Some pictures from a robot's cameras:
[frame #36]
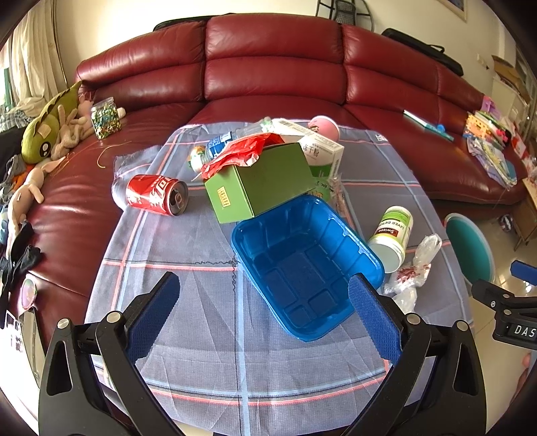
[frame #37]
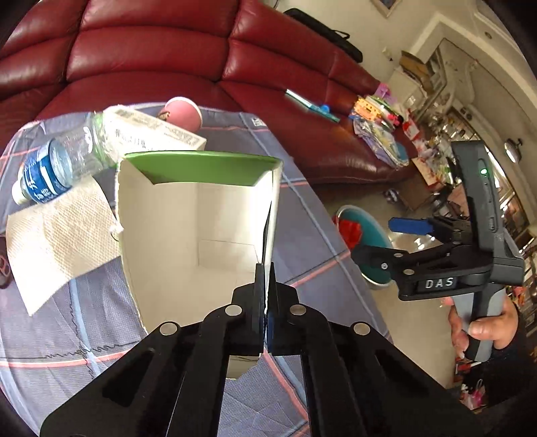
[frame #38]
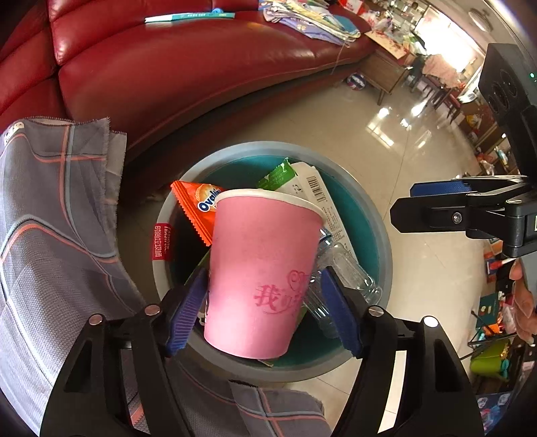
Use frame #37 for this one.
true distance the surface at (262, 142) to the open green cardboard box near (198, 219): 29.4 cm
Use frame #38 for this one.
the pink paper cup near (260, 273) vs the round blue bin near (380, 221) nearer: The pink paper cup
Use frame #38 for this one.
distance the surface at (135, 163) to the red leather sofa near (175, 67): 20.4 cm
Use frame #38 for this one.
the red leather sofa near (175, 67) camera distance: 29.0 cm
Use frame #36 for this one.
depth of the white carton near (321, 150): 30.3 cm
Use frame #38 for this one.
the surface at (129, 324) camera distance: 6.4 cm
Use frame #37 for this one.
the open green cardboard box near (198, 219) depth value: 15.9 cm
